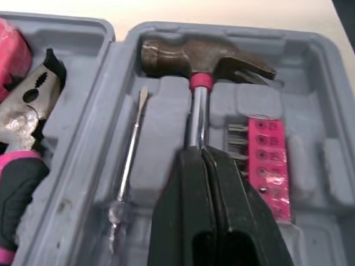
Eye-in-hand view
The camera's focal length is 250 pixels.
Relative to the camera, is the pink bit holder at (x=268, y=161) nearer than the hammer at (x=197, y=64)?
Yep.
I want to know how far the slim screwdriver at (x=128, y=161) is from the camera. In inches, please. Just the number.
4.2
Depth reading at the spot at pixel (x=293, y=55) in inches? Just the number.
5.7
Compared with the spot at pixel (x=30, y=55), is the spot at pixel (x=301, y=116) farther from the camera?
Nope.
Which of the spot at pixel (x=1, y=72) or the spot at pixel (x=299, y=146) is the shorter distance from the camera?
spot at pixel (x=299, y=146)
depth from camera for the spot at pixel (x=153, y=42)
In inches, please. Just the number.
5.5
